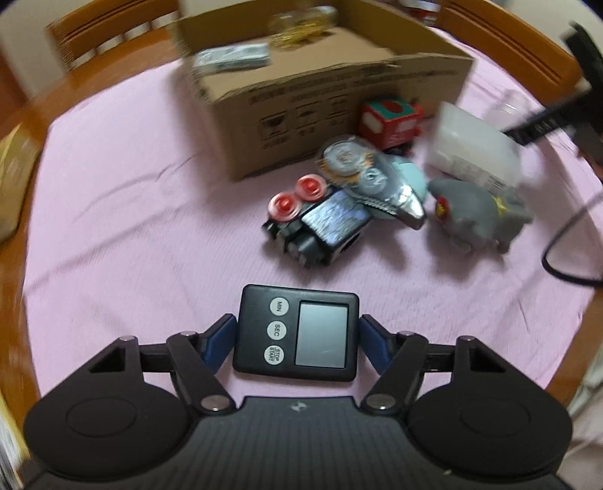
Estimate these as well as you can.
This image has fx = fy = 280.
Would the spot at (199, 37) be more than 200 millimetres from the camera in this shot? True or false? true
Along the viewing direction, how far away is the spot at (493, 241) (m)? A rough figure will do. approx. 0.19 metres
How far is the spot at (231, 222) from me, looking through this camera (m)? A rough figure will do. approx. 0.19 metres
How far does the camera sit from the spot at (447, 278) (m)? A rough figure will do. approx. 0.17 metres
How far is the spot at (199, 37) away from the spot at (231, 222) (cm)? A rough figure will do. approx. 28 centimetres
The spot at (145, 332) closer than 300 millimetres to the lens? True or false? true
